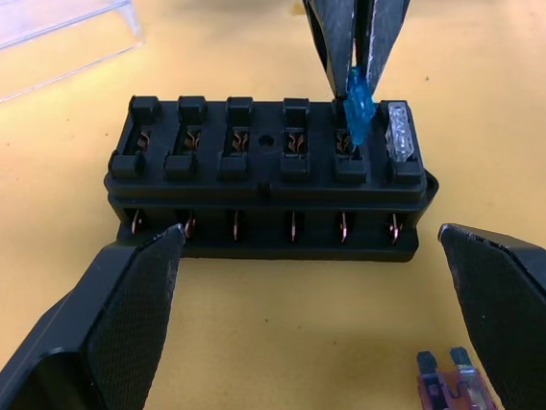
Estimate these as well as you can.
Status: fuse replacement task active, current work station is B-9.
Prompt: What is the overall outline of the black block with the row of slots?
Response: It is roughly a long rectangle.

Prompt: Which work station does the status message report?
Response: The status message reports work station B-9.

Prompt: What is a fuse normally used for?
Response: Protecting a circuit from excess current

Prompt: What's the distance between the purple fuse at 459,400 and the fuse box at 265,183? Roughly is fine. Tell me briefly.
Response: Close to 3 in.

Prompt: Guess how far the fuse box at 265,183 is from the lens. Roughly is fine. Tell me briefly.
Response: Looks like 4 in.

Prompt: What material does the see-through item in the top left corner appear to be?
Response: It appears to be clear plastic.

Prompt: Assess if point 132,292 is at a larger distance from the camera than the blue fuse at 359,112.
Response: no

